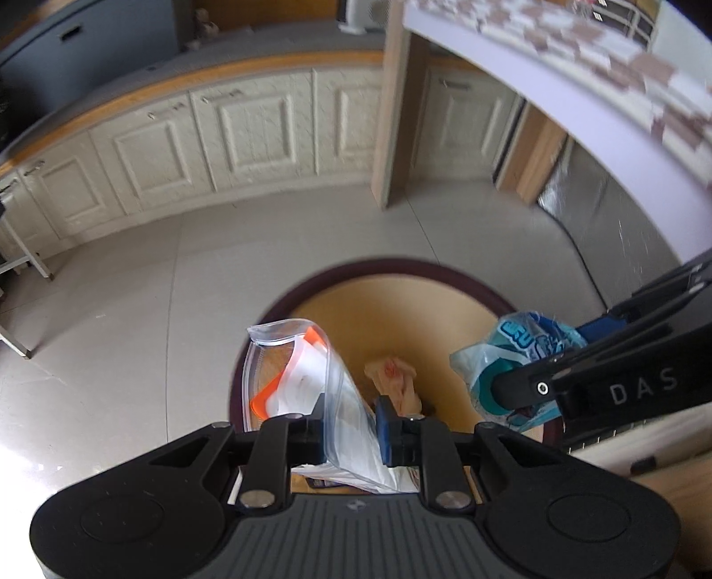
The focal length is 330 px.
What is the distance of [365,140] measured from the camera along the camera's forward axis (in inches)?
37.61

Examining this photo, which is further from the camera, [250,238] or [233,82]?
[250,238]

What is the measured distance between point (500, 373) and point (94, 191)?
123.8cm

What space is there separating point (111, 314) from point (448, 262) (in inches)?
40.54

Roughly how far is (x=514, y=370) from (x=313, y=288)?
0.568 ft

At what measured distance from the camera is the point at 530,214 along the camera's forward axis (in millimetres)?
1106

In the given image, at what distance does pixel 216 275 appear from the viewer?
883 millimetres

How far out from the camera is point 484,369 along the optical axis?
0.14 m

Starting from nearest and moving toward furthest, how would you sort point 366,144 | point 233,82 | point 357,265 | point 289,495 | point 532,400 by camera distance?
point 289,495 < point 532,400 < point 357,265 < point 233,82 < point 366,144

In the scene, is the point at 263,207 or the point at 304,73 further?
the point at 263,207

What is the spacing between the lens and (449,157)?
1065 mm

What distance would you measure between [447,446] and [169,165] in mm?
1107

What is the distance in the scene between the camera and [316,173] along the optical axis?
3.382ft

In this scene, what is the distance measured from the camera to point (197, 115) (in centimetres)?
72.6

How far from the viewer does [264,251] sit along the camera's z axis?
93.3cm

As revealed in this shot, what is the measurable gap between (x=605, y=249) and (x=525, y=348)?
108.1 centimetres

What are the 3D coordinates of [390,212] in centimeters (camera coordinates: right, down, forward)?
(11.4, -36.9, 104.1)

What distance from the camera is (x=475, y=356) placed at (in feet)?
0.49

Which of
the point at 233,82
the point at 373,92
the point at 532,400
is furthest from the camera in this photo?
the point at 373,92

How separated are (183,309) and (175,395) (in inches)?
9.74

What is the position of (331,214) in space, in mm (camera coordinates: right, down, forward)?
(-77, -355, 1021)

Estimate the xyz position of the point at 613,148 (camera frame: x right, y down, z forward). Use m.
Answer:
(0.232, -0.159, 0.197)

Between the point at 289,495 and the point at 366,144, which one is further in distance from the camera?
the point at 366,144
